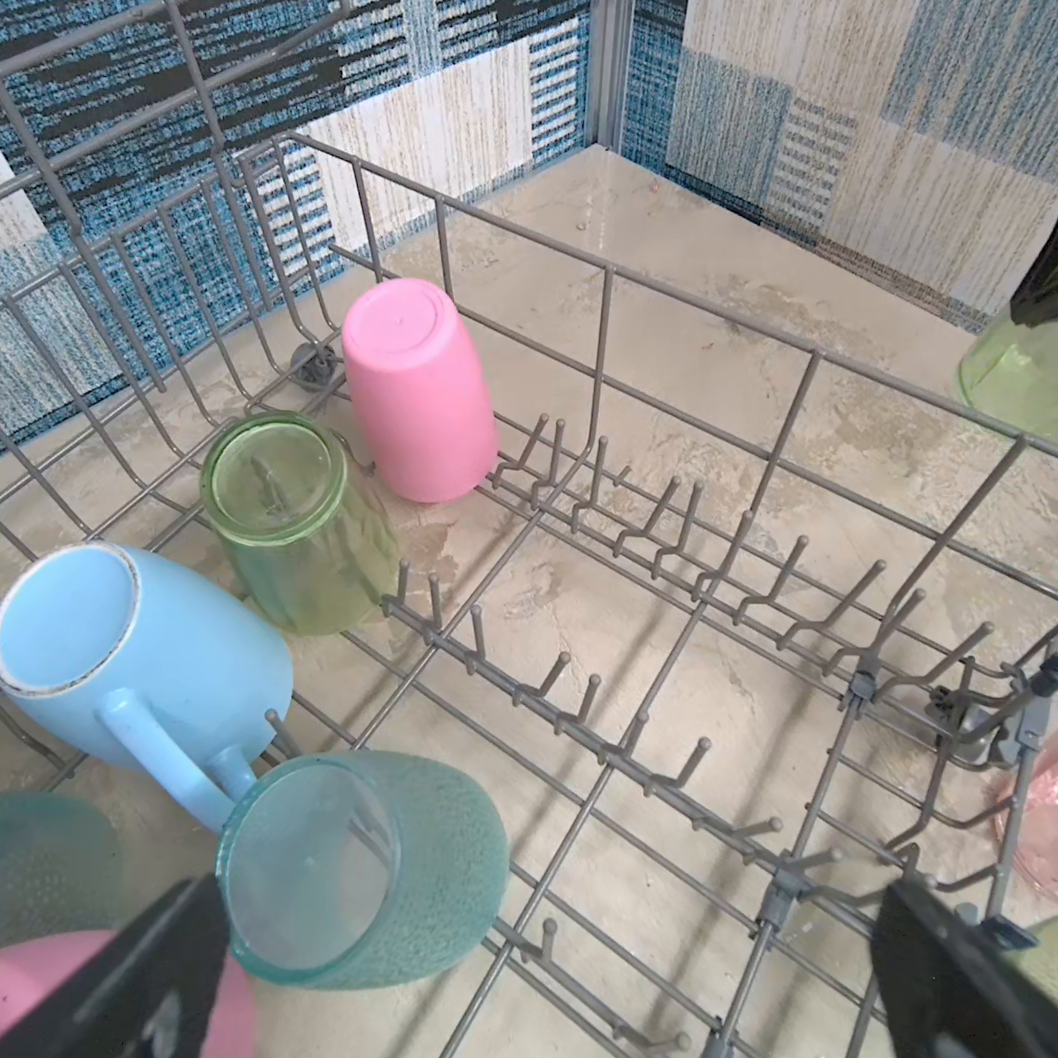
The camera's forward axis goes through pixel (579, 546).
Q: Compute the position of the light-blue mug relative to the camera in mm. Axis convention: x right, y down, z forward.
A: (-148, 41, 242)
